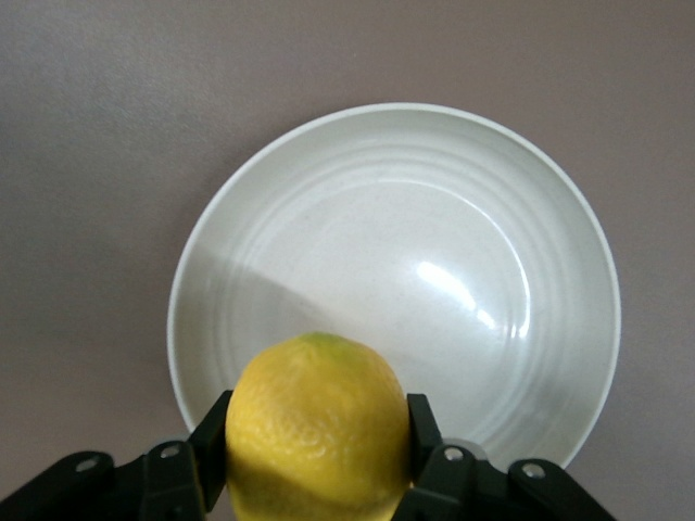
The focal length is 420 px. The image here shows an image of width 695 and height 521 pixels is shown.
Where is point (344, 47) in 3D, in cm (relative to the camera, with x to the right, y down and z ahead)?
(-0.3, -9.9, 19.0)

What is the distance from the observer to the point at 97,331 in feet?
0.64

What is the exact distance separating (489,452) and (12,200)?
248 mm

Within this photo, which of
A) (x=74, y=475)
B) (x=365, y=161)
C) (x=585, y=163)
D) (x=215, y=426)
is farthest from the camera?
(x=585, y=163)

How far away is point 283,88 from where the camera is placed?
0.621 feet

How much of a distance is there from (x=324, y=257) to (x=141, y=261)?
3.29 inches

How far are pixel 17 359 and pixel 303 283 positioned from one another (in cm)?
13.6

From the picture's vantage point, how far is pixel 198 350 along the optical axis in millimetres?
183

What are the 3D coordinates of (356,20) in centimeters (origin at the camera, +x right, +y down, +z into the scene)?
(0.3, -11.1, 18.9)

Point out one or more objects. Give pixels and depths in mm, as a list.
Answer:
- yellow lemon (317, 429): 115 mm

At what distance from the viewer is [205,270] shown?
179 mm

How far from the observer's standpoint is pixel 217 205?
16.8 cm

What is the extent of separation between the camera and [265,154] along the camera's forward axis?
0.546 ft

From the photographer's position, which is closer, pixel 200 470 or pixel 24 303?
pixel 200 470

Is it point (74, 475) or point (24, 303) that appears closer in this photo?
point (74, 475)

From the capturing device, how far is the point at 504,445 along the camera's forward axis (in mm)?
204

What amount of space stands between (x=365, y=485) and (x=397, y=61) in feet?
0.57

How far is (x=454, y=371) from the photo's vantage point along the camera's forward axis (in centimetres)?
20.6
